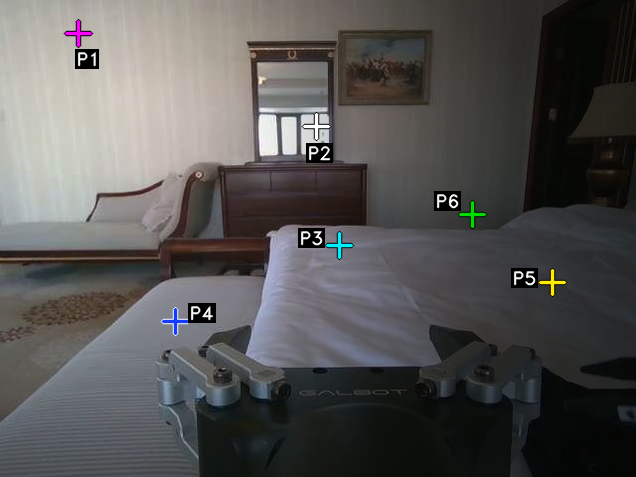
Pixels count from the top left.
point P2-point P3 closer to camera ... Point P3.
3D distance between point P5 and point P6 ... 10 ft.
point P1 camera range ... 11 ft.
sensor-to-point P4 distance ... 4 ft.
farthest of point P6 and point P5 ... Point P6.
